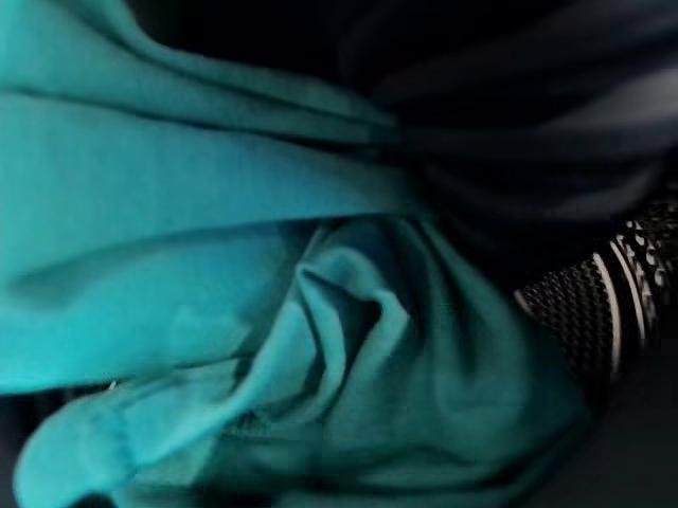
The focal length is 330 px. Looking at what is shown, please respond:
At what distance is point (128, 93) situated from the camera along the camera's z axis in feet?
0.204

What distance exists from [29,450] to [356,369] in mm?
71

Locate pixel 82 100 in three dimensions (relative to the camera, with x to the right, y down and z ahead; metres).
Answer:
(-0.049, -0.032, 0.061)

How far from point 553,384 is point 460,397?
0.019 metres

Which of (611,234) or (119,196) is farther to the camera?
(119,196)

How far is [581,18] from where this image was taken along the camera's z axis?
39mm

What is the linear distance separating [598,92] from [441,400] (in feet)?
0.203

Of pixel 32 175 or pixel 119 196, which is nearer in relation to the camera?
pixel 32 175

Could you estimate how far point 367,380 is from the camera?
0.066 metres

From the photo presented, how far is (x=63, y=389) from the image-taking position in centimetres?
11.5

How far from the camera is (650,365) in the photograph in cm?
7.3

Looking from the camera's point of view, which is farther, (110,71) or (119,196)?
(119,196)

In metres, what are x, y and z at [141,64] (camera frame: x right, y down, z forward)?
(-0.037, -0.038, 0.061)

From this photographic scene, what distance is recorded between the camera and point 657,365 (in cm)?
7.3

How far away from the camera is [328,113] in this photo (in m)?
0.065

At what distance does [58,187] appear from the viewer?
0.081 metres

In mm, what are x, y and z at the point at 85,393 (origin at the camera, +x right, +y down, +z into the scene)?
(-81, 38, 104)

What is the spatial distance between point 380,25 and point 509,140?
0.027m

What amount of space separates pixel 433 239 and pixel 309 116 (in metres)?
0.035

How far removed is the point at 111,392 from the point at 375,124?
7.9 cm

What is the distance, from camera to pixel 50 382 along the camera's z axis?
0.214ft
